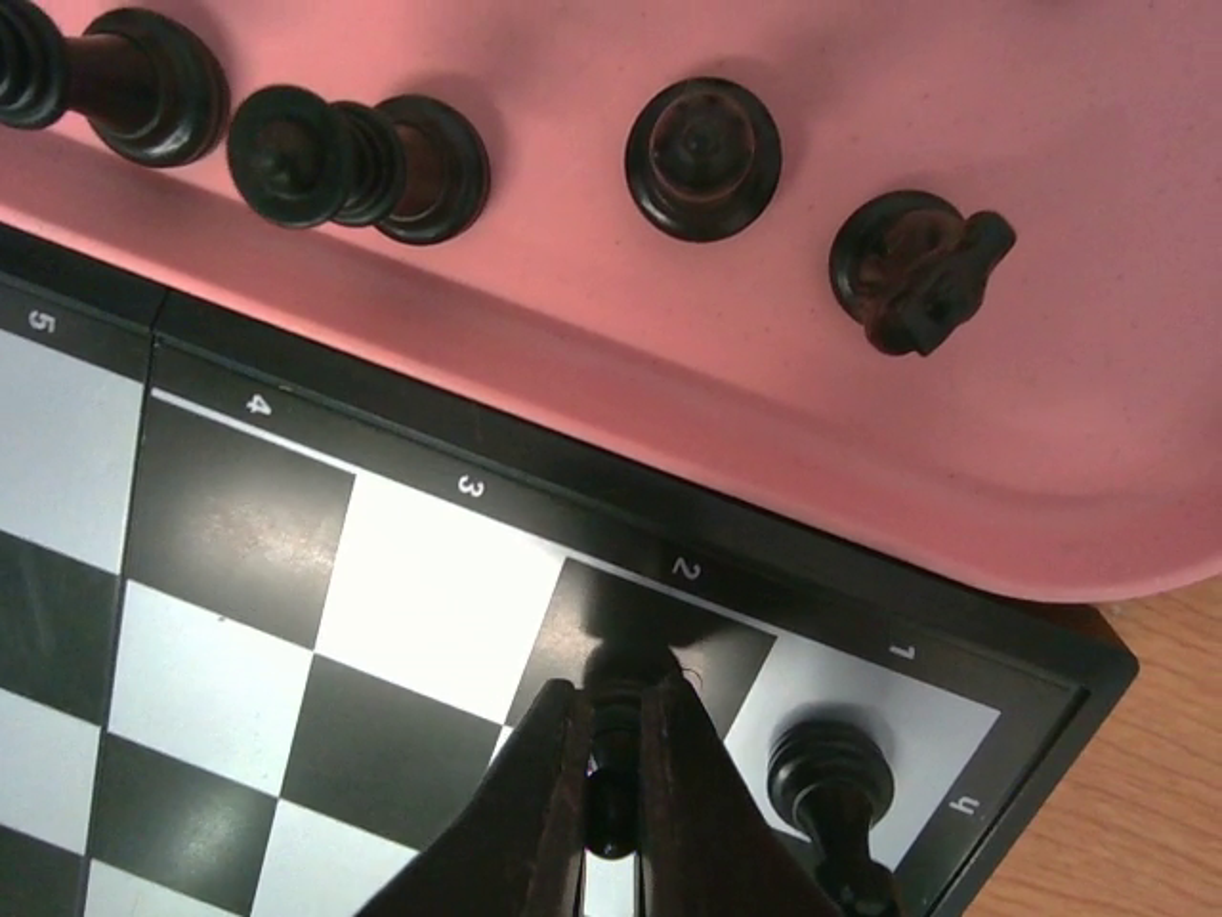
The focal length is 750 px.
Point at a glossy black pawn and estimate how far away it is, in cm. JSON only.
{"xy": [701, 161], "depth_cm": 6.8}
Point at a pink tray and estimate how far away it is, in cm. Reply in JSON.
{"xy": [1037, 459], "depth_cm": 10.5}
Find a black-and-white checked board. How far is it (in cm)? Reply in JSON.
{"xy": [287, 616], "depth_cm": 11.5}
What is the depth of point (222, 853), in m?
0.133
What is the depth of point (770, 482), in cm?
10.0
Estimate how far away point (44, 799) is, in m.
0.135
